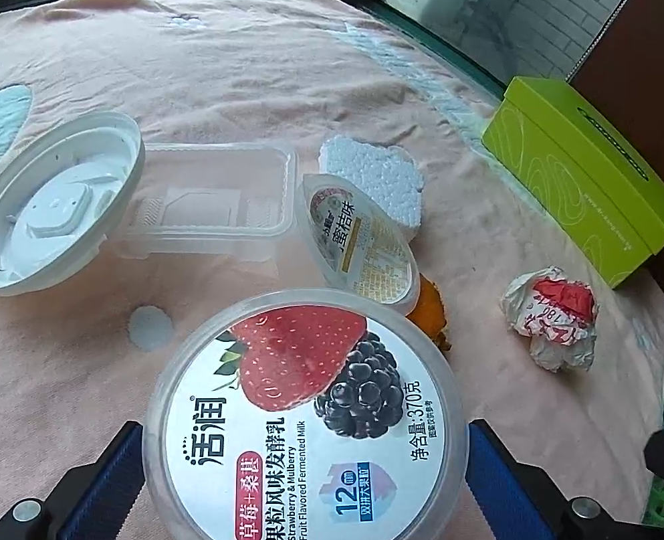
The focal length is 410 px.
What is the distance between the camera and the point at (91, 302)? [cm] Around 14.8 centimeters.
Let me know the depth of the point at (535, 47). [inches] About 37.5 inches.
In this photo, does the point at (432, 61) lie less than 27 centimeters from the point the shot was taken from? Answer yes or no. No
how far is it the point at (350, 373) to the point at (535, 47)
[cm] Approximately 122.7 centimeters.
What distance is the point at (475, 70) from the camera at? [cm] About 60.6 centimeters from the camera.
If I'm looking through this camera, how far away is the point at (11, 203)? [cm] That's 15.2 centimeters.
